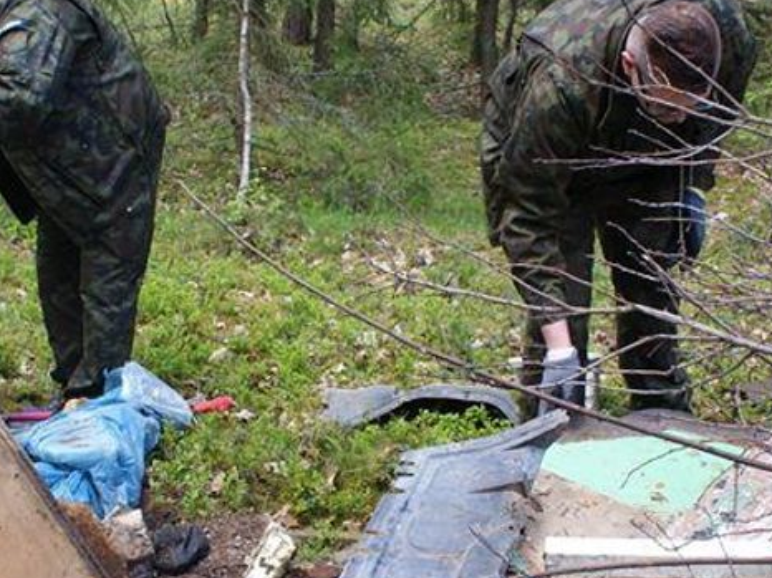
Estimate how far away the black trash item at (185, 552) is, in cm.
337.7
